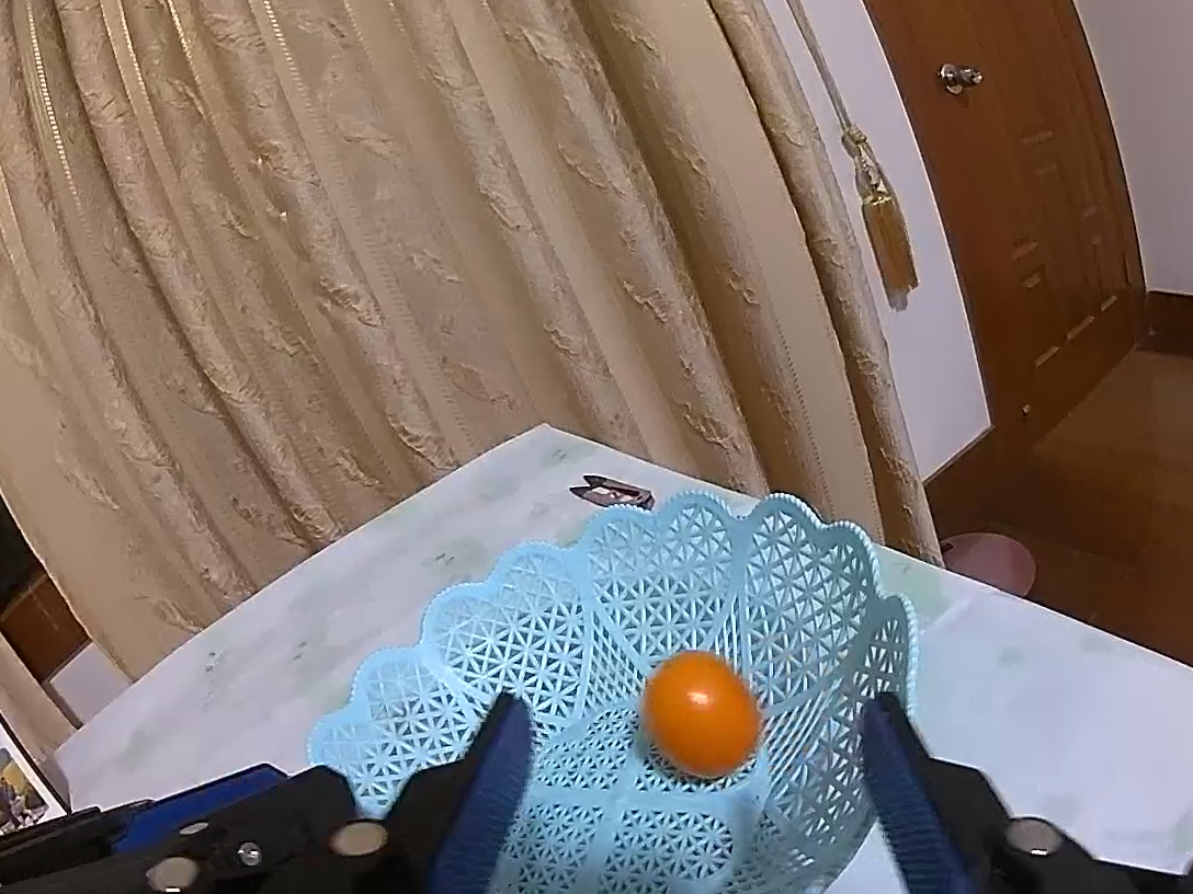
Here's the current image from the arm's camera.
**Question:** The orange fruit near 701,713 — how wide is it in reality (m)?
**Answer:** Around 0.037 metres across.

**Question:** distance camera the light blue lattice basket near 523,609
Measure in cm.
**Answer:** Estimated at 28.1 centimetres.

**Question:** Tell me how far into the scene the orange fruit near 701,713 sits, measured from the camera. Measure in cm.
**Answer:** Around 19.9 centimetres.

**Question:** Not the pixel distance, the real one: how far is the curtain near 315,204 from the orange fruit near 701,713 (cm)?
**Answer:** Close to 69.5 centimetres.

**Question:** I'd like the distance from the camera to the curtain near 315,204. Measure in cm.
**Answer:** Looks like 58.1 centimetres.

